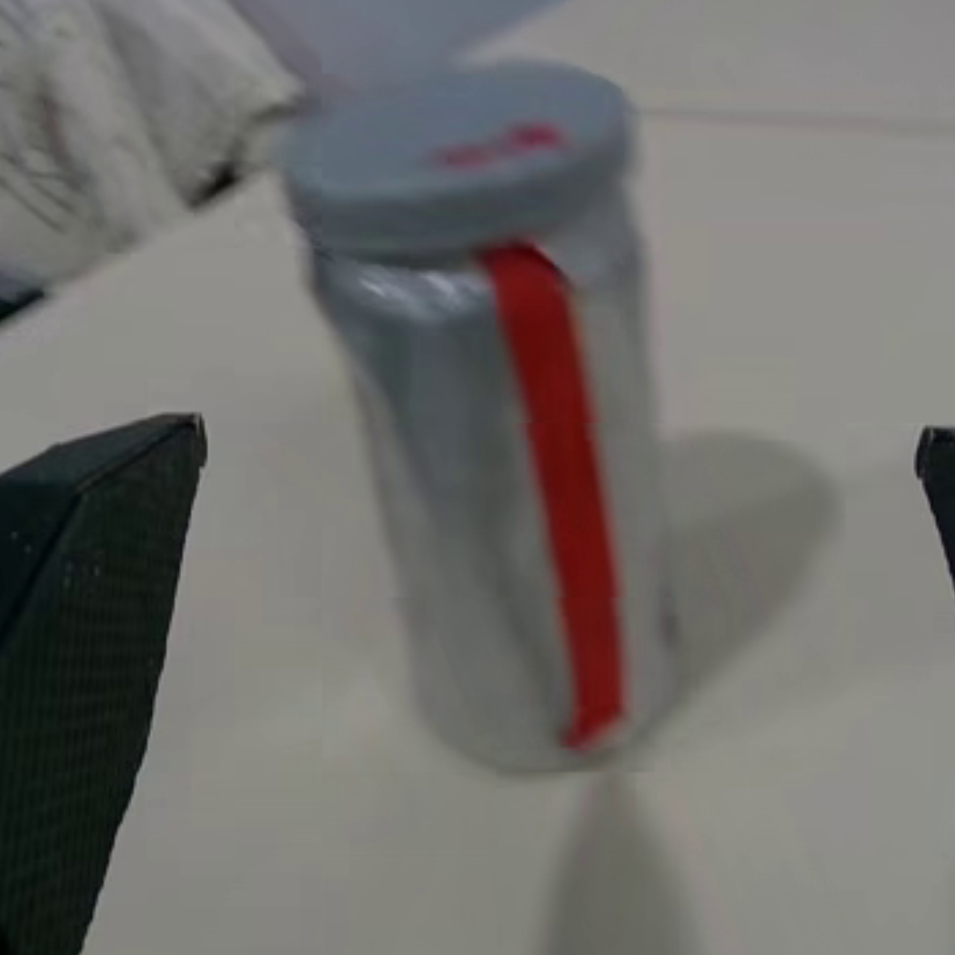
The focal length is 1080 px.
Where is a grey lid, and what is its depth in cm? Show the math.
Position in the image: (470, 159)
Endpoints: (290, 195), (629, 127)
Apparent size = sqrt((629 - 290)**2 + (195 - 127)**2) = 346 px
Real size ~ 4.7 cm
Depth = focal length * real size / apparent size = 1080 * 4.7 / 346 = 14.7 cm
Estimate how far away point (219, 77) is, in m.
0.92
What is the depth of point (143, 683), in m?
0.08
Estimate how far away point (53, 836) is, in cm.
6.7
